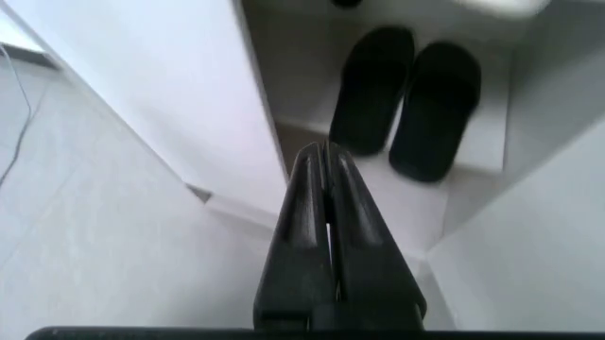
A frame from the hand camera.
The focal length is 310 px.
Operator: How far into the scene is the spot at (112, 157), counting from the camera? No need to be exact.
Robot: The camera is 37 in from the spot at (112, 157).
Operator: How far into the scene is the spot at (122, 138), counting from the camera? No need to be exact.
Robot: The camera is 38 in from the spot at (122, 138).
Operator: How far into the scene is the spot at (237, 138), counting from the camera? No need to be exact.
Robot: The camera is 17 in from the spot at (237, 138).
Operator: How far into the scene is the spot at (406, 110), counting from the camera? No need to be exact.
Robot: The camera is 17 in from the spot at (406, 110).
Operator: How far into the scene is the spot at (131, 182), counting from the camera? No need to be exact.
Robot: The camera is 35 in from the spot at (131, 182).
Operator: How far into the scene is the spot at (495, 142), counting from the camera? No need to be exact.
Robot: The camera is 17 in from the spot at (495, 142).
